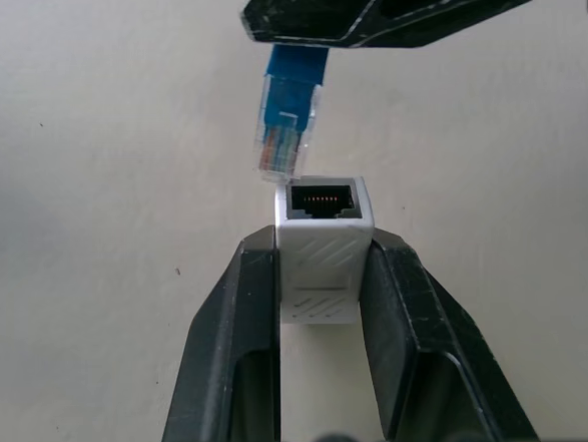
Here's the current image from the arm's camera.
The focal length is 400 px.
* **direct distance the white coupler located at [324, 267]–point [161, 126]:** 8 centimetres
